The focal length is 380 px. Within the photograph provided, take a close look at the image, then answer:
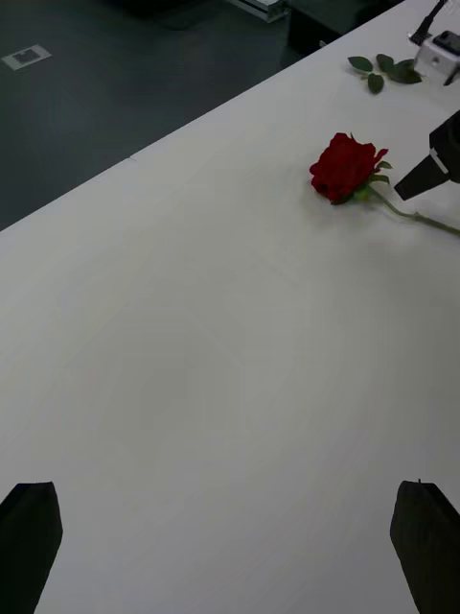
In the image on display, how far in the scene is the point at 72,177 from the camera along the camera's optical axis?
1.561 meters

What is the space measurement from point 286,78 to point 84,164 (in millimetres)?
1236

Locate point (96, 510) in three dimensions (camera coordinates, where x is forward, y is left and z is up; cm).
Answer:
(29.9, 10.6, -16.4)

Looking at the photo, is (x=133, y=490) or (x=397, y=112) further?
(x=397, y=112)

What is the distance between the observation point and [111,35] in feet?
6.850

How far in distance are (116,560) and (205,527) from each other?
0.232 ft

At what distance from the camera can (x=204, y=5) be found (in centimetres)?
229.1

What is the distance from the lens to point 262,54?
2.043 m

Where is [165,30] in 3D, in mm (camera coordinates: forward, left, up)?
(2136, 360, 1593)

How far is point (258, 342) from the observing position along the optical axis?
0.376m

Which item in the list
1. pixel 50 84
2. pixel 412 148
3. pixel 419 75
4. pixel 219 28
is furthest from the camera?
pixel 219 28

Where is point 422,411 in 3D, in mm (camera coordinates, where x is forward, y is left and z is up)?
(345, -179, -96)

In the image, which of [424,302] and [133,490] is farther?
[424,302]

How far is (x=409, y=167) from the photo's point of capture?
51.1 centimetres

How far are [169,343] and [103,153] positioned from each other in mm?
1525

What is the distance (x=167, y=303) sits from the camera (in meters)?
0.396

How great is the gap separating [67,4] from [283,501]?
9.708ft

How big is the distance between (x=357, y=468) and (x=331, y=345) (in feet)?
0.377

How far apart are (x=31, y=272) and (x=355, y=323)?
0.353 m

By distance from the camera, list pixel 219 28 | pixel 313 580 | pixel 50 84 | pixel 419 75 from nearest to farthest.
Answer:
pixel 313 580
pixel 419 75
pixel 50 84
pixel 219 28

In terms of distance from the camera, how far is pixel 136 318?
387mm

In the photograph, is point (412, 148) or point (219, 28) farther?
point (219, 28)

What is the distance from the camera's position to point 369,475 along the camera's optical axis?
31.7 centimetres
